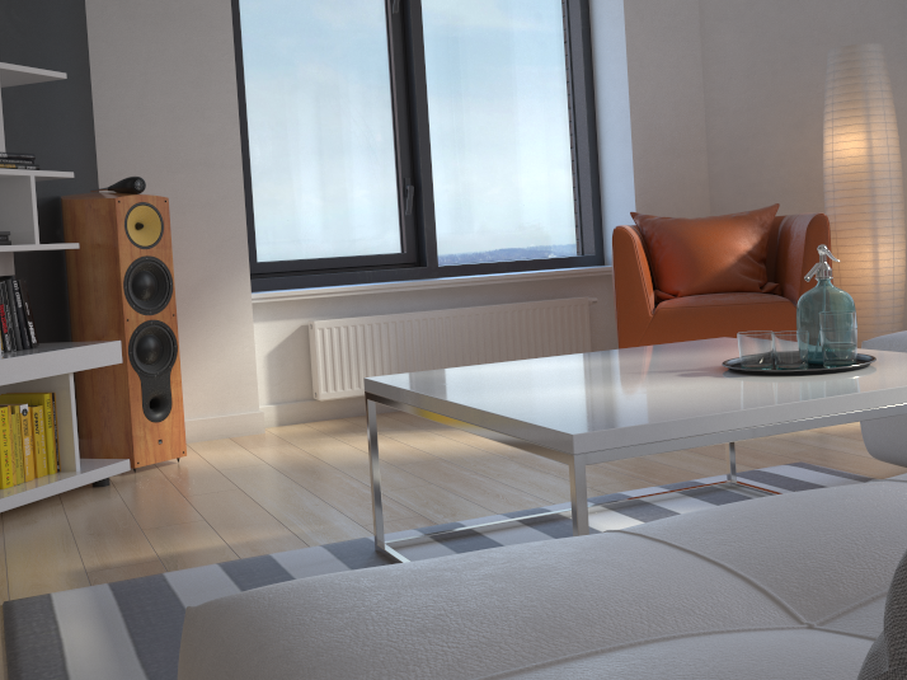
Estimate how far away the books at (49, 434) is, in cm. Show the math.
Endpoints: (49, 392), (49, 474)
Actual size ≈ 27.9 cm
Size in the image = 474 − 392 = 82 px
Focal length ≈ 1130 px
Distance from the camera = focal length × actual size ÷ size in the image = 1130 × 27.9 ÷ 82 = 384.5 cm
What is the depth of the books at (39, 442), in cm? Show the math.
Endpoints: (36, 405), (43, 476)
Actual size ≈ 23.9 cm
Size in the image = √((43 − 36)² + (476 − 405)²) = 71 px
Distance from the camera = focal length × actual size ÷ size in the image = 1130 × 23.9 ÷ 71 = 380.4 cm
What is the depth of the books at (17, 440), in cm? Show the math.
Endpoints: (14, 405), (21, 483)
Actual size ≈ 25.7 cm
Size in the image = √((21 − 14)² + (483 − 405)²) = 78 px
Distance from the camera = focal length × actual size ÷ size in the image = 1130 × 25.7 ÷ 78 = 372.3 cm
